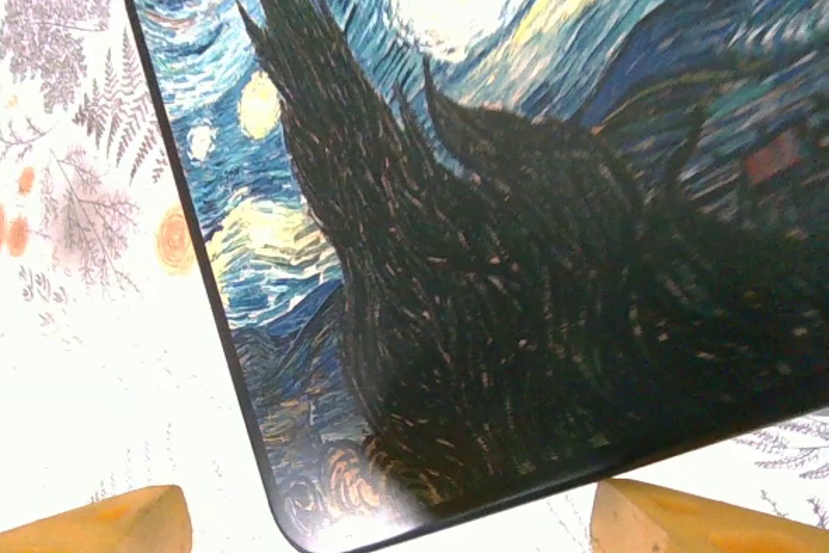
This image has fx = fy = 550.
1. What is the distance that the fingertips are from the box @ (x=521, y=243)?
approx. 50 mm
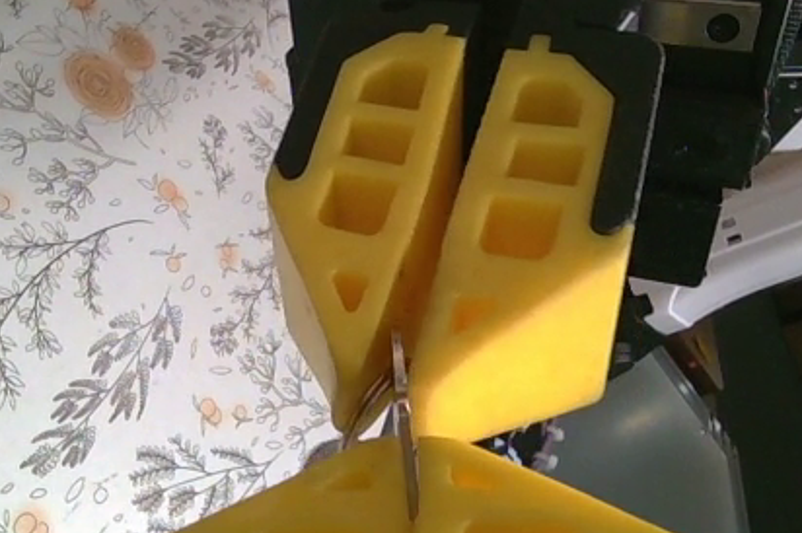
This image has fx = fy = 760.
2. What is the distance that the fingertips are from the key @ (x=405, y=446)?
approx. 11 mm
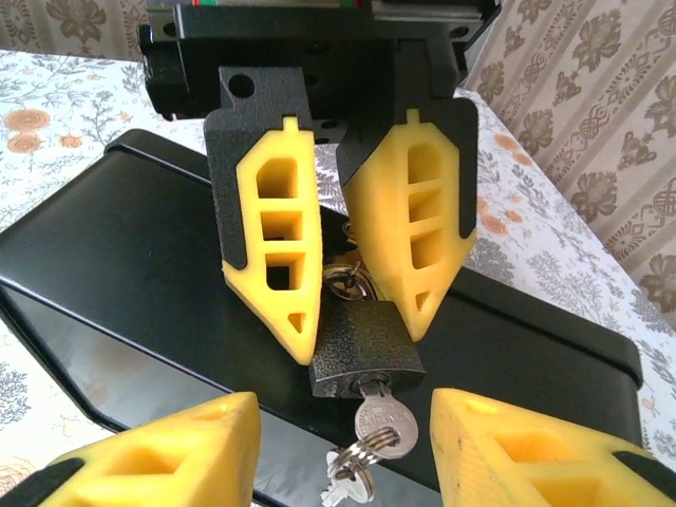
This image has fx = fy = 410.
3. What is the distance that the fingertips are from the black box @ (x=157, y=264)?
approx. 87 mm
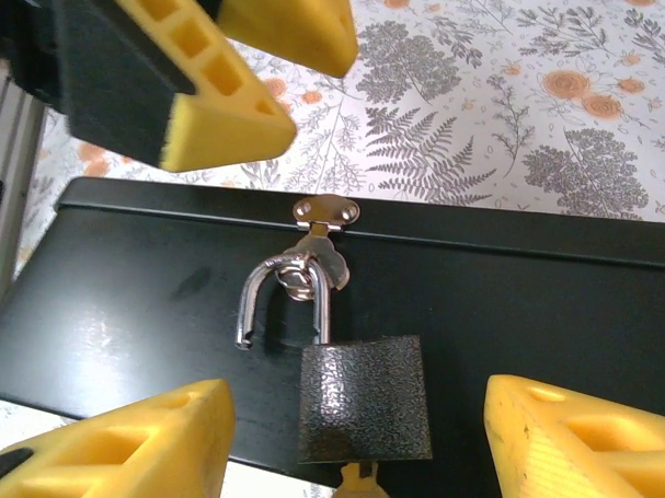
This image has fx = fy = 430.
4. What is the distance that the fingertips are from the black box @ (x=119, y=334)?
approx. 86 mm
